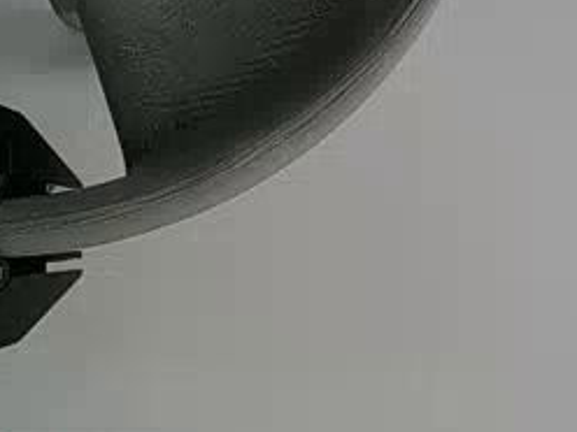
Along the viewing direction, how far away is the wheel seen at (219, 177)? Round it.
Around 12 cm

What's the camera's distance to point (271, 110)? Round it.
Around 13 cm

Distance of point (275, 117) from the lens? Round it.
Around 12 cm

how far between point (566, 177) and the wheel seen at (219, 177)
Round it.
Around 37 cm

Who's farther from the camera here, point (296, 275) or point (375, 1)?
Point (296, 275)

